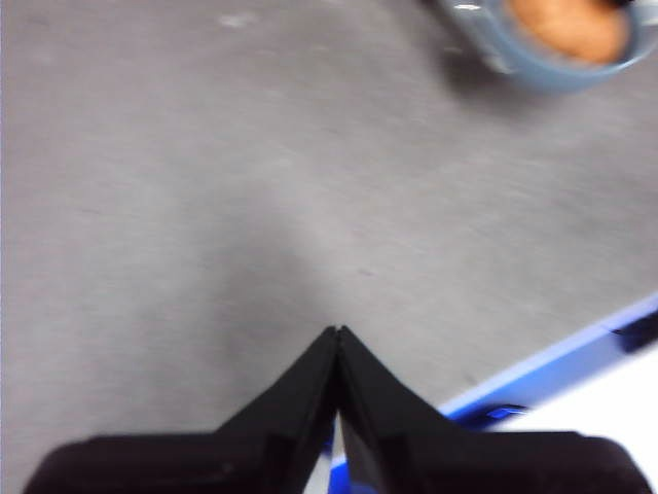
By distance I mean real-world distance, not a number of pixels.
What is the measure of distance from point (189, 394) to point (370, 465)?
0.28 metres

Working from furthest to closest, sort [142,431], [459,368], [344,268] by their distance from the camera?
[344,268], [459,368], [142,431]

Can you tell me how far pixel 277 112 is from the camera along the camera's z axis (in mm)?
437

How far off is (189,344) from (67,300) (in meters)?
0.10

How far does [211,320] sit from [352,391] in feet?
0.90

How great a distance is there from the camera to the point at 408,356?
34.6 cm

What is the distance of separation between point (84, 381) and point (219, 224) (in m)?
0.15

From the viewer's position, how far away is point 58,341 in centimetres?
33.7

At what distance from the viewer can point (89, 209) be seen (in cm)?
38.4

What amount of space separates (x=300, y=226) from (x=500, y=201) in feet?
0.57

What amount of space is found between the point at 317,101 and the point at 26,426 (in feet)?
1.14

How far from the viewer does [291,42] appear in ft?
1.56

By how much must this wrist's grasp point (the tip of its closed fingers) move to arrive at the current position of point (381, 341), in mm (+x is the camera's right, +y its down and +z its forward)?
(33, 40, 226)

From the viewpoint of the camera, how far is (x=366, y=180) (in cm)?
41.1

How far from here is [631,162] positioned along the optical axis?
43.2 cm

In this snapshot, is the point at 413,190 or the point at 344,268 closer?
the point at 344,268

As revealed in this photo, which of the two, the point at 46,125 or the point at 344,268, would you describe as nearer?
the point at 344,268

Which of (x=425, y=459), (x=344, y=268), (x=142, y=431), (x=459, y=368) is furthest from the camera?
(x=344, y=268)

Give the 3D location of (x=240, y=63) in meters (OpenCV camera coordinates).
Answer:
(-0.095, -0.181, 0.460)

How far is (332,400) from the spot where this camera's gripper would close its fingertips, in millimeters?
15

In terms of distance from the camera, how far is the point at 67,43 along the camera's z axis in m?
0.46

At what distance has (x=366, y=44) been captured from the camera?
480mm

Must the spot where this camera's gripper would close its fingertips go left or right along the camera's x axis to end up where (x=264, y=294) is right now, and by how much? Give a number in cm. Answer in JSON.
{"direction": "left", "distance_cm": 5.7}

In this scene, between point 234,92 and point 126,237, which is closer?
point 126,237

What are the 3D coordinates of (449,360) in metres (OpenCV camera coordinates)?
(0.084, 0.084, 0.346)

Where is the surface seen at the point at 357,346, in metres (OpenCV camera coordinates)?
(0.005, 0.024, 0.113)

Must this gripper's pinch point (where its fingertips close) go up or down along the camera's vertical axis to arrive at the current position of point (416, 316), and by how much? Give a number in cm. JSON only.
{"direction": "down", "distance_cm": 2.3}
